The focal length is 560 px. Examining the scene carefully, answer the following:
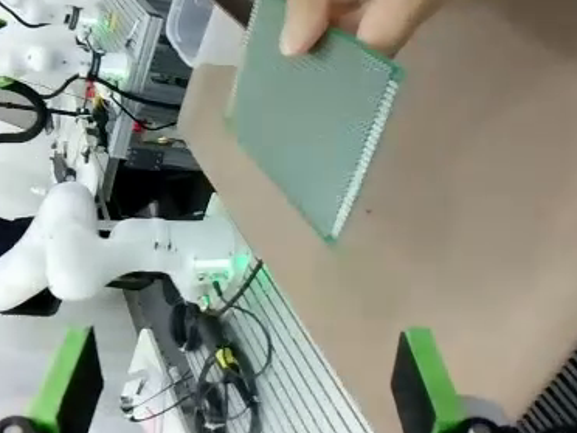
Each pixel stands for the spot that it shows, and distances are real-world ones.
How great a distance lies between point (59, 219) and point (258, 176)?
0.421 metres

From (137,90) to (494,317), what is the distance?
1.765 m

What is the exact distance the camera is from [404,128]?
0.595 metres

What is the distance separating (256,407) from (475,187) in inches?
28.49

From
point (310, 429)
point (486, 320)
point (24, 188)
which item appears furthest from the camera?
point (24, 188)

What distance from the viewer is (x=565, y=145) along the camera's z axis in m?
0.428

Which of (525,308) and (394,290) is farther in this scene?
(394,290)

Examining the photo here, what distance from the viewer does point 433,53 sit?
0.559 m

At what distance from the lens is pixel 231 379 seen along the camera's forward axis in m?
1.078

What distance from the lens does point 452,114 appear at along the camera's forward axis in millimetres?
538

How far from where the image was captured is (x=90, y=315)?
11.794 ft

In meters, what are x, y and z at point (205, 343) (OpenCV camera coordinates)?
(-0.190, 0.299, 1.265)

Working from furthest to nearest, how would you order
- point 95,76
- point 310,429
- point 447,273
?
point 95,76 → point 310,429 → point 447,273

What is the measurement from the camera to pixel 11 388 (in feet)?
4.229

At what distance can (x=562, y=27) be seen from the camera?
0.429 metres

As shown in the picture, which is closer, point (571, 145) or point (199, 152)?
point (571, 145)

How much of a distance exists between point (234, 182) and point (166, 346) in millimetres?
721

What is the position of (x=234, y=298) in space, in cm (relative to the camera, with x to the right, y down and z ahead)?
(-10.2, 16.0, 106.4)

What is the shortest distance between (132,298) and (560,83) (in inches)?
147.49

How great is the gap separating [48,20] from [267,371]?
2098mm

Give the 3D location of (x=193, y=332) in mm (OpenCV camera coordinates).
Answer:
(-220, 275, 1271)

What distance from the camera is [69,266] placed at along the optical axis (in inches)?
37.88

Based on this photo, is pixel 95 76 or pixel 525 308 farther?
pixel 95 76
